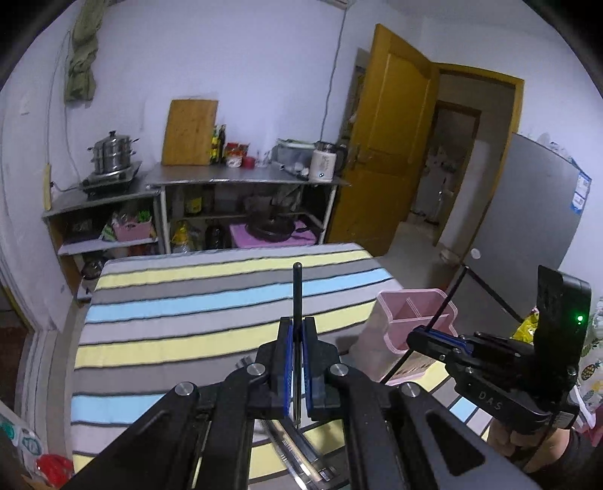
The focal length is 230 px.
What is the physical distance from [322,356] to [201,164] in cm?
147.2

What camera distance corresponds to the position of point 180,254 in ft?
1.758

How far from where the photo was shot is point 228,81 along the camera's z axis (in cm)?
107.7

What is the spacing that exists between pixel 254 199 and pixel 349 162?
68.6 centimetres

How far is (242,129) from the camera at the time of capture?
1.315m

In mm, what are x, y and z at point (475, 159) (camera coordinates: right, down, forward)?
(2155, -1265, 1978)

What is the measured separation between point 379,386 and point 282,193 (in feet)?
5.065

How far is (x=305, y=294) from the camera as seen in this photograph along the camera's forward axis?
50.3cm

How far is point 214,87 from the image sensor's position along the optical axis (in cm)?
106.3

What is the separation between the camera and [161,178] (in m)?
0.969

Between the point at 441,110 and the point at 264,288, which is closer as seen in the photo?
the point at 264,288

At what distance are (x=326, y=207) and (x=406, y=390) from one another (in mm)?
1458

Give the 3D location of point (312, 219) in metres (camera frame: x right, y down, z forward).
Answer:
(0.098, -0.315, 1.634)

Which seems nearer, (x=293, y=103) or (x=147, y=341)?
(x=147, y=341)

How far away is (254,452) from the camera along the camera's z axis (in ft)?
0.728

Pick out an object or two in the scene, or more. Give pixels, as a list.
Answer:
- black chopstick [297,294]

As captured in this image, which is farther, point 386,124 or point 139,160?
point 386,124

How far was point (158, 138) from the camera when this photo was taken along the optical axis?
109.8 cm
